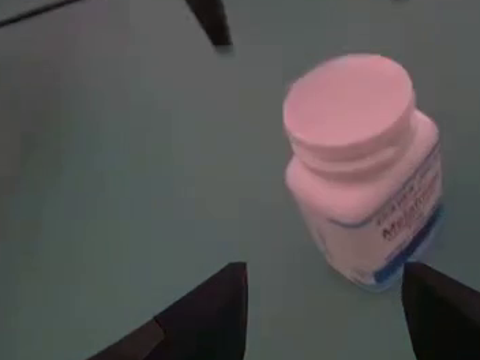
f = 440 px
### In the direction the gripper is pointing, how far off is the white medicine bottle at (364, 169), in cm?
Close to 2.9 centimetres.

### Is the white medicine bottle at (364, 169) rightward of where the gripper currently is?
yes

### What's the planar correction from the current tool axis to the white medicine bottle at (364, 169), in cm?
Move the gripper 1.3 centimetres right and 2.2 centimetres up.

